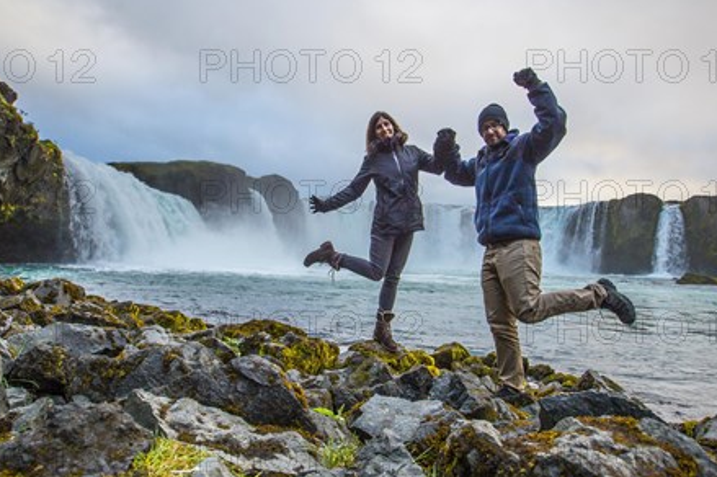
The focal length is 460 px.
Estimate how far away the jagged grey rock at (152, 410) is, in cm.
220.1
